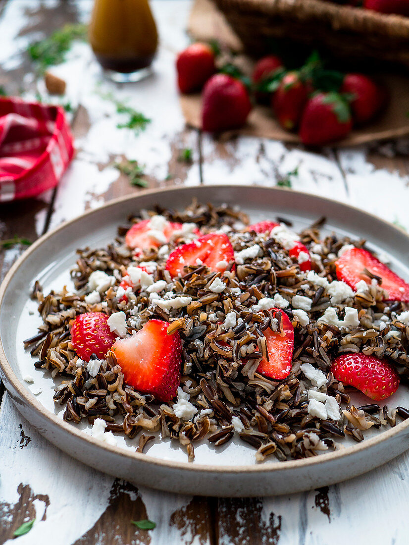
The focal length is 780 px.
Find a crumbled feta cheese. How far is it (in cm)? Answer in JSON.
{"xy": [170, 301], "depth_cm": 36.6}
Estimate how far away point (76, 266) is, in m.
0.425
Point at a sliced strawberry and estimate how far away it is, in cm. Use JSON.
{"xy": [151, 359], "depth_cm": 35.1}
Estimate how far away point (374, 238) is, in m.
0.437
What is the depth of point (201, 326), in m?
0.359
